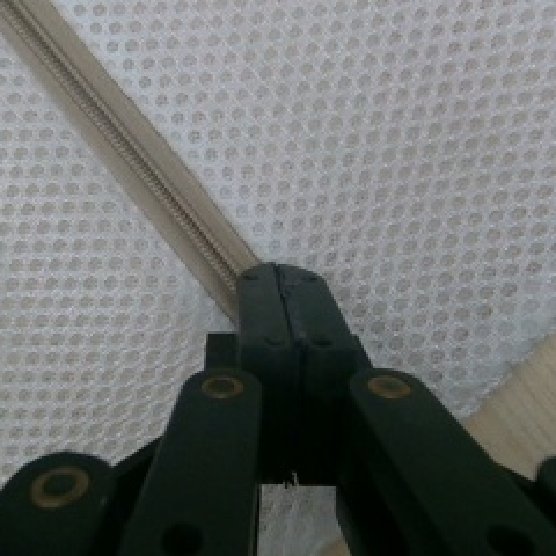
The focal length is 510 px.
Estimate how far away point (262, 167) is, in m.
0.12
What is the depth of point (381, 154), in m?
0.11
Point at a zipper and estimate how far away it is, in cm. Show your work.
Position in the image: (126, 140)
Edge pixels: (102, 162), (151, 123)
Size in the image = √((151 - 102)² + (162 - 123)²) = 63 px
True size ≈ 1.5 cm
Distance = focal length · true size / size in the image = 510 · 1.5 / 63 = 12.1 cm
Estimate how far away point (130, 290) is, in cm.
11.8
